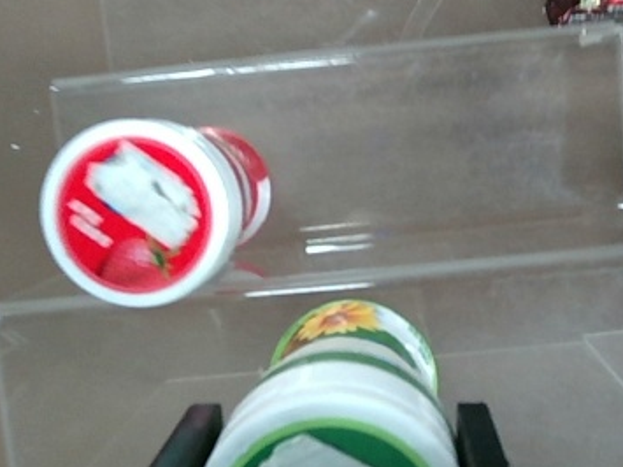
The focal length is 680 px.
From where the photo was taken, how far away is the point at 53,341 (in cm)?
24.5

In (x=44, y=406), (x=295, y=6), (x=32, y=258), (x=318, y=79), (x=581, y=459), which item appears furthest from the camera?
(x=32, y=258)

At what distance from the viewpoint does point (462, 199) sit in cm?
28.7

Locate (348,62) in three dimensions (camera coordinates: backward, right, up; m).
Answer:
(-0.271, 0.015, 0.069)

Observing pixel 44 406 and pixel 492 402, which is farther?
pixel 44 406

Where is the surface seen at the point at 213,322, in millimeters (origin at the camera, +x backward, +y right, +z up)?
(-354, -49, -45)

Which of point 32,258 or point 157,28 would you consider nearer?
point 157,28

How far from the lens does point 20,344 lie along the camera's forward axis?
233mm

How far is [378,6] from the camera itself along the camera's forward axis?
1.143ft

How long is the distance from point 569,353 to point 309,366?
0.378 feet

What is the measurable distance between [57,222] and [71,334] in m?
0.095

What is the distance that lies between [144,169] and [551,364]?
5.66 inches

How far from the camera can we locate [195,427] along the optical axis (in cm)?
13.9

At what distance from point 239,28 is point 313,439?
27.5 centimetres

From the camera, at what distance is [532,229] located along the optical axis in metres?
0.284

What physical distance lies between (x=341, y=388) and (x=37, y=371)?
144mm

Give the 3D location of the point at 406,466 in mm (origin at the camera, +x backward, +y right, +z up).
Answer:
(-128, 18, -44)

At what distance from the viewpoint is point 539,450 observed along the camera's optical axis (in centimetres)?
22.4

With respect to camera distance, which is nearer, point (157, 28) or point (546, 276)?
point (546, 276)

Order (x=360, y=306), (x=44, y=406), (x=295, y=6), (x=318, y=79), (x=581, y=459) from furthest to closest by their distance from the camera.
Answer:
(x=295, y=6) → (x=318, y=79) → (x=44, y=406) → (x=581, y=459) → (x=360, y=306)

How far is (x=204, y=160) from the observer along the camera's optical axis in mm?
197

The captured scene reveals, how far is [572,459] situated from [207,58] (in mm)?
262

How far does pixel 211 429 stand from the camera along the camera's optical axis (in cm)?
14.2
